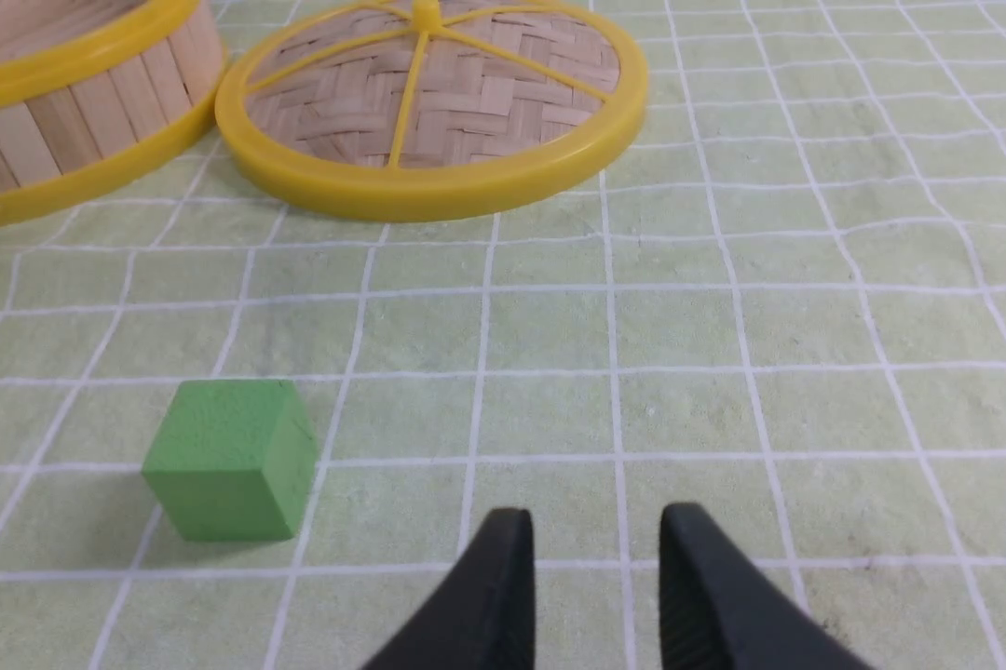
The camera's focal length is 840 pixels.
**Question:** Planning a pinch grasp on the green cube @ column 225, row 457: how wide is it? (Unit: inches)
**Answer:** Roughly 2.0 inches

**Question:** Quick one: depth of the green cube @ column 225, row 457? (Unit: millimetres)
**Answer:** Roughly 238 millimetres

